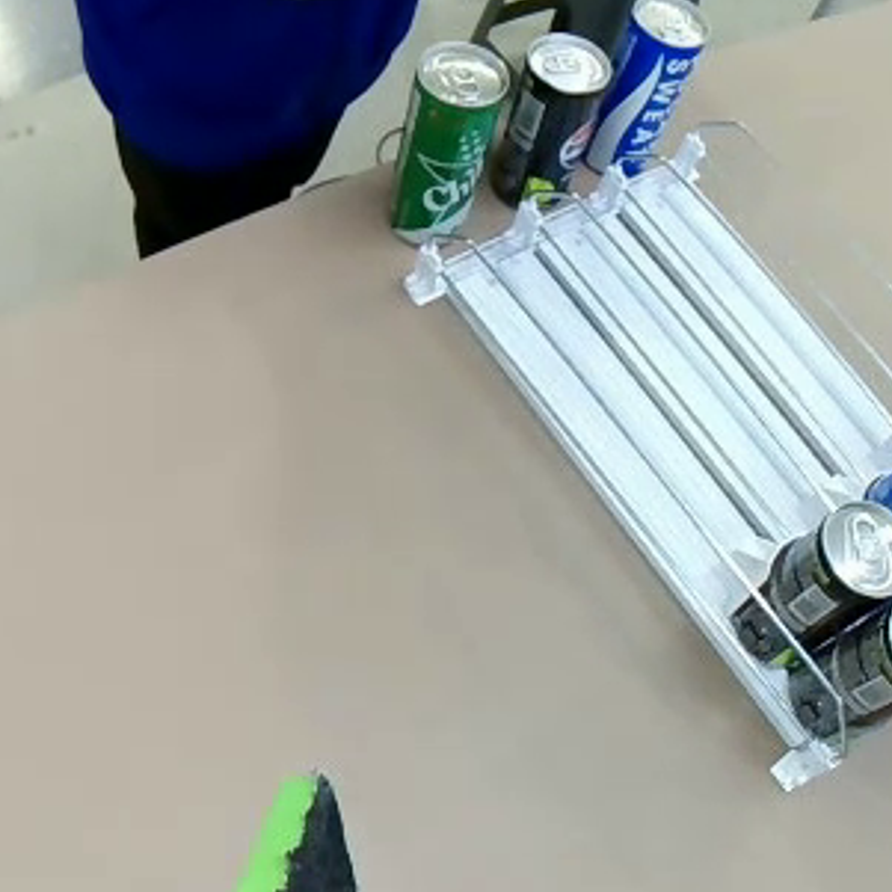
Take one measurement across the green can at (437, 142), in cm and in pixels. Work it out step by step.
Real span ≈ 5.0 cm
Edge pixels: (404, 132), (486, 157)
Span in the image = √((486 − 404)² + (157 − 132)²) = 86 px
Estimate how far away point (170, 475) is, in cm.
56.1
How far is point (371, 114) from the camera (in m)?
1.89
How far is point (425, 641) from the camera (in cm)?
56.4
